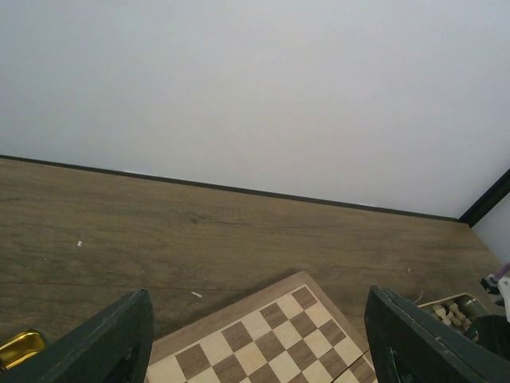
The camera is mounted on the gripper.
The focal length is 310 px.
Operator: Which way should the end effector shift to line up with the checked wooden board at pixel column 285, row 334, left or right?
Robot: Right.
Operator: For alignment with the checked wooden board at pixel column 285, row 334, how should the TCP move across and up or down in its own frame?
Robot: Right 3.5 cm; down 26.5 cm.
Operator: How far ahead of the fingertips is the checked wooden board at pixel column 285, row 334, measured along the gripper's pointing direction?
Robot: 22.0 cm.
